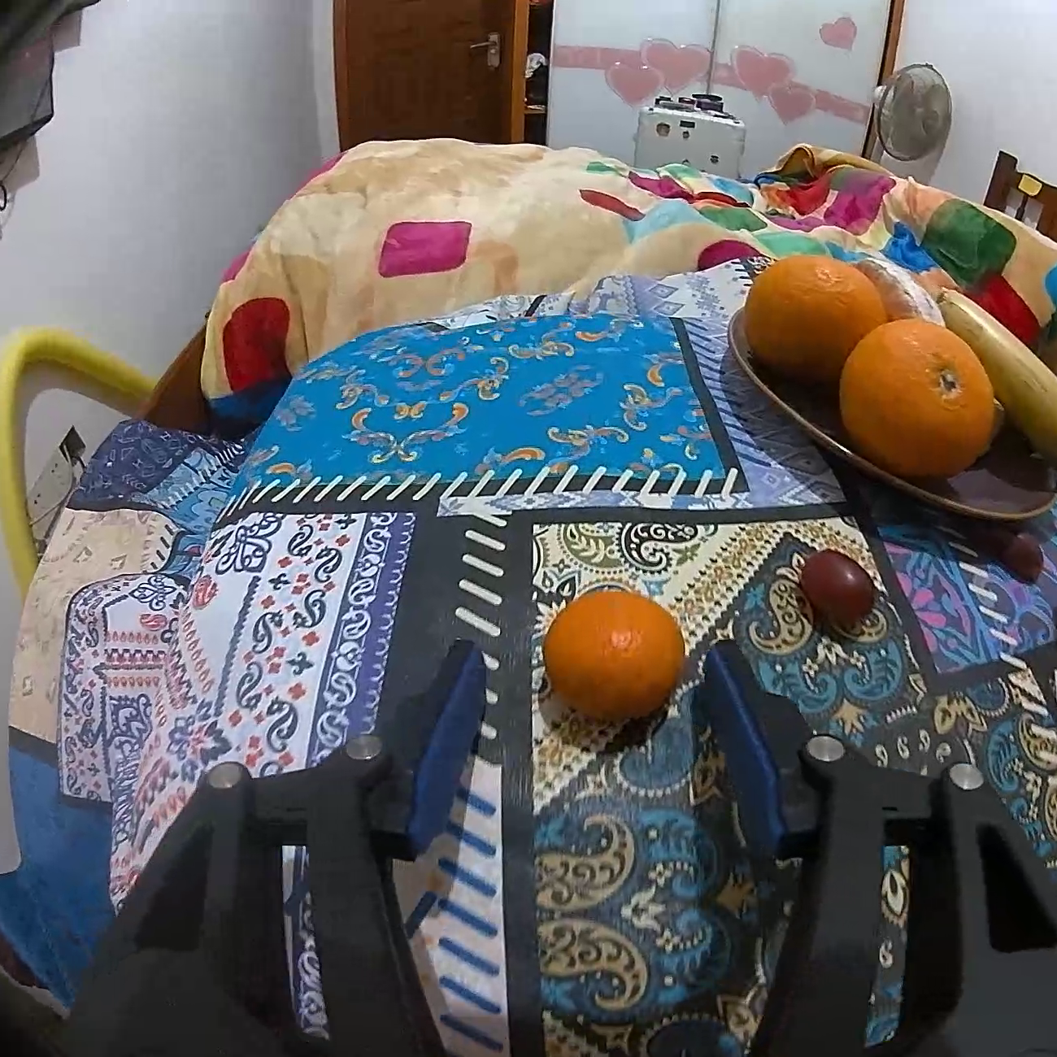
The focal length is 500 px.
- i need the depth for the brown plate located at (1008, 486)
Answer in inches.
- The camera is 6.9 inches from the brown plate located at (1008, 486).
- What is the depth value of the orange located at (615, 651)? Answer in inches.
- I'd estimate 4.1 inches.
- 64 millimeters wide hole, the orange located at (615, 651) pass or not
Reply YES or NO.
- YES
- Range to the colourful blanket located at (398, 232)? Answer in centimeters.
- Estimated at 41.9 centimeters.
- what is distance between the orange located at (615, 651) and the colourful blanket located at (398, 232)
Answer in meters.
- Close to 0.497 meters.
